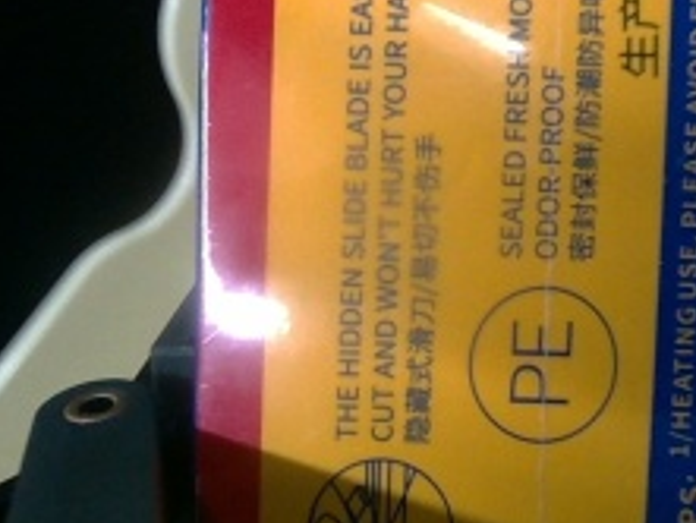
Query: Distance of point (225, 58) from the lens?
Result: approximately 0.067 m
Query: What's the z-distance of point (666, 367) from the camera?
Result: approximately 0.064 m
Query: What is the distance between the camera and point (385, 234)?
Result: approximately 0.065 m
